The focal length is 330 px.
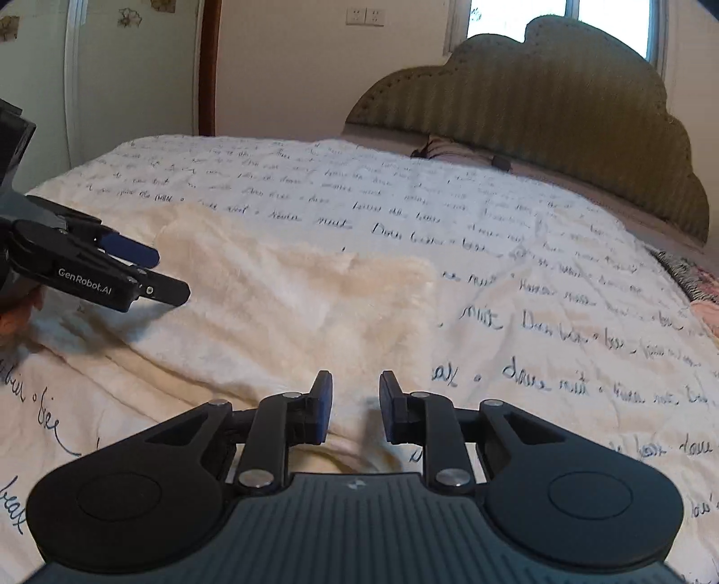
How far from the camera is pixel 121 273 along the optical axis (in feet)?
0.595

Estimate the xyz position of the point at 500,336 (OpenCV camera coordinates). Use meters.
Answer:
(0.117, 0.028, 0.263)

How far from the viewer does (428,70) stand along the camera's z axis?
1.174 m

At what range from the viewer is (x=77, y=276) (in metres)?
0.159

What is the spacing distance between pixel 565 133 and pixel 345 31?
109.6 cm

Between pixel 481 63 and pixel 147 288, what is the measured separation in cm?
149.3

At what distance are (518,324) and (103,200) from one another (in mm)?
595

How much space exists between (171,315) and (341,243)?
19.7cm

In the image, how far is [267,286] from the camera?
25.5cm

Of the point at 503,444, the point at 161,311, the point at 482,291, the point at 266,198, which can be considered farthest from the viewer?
the point at 266,198

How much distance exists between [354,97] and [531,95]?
0.802 m

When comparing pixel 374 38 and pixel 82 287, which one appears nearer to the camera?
pixel 82 287

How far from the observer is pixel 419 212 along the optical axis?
1.488ft

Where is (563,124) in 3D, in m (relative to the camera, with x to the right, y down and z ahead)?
(0.897, -0.789, 1.125)

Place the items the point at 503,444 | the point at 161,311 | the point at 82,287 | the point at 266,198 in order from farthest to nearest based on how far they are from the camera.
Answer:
the point at 266,198 → the point at 161,311 → the point at 82,287 → the point at 503,444

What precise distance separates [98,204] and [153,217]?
0.173 meters

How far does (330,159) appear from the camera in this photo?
2.073 ft

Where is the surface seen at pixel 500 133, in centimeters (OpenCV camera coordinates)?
(61.8, -74.8, 125.0)

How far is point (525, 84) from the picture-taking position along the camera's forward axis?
1.074 m

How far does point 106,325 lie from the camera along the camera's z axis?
201 mm

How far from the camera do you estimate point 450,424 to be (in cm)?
8.0

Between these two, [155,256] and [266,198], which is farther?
[266,198]

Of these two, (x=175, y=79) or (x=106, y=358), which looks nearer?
(x=106, y=358)
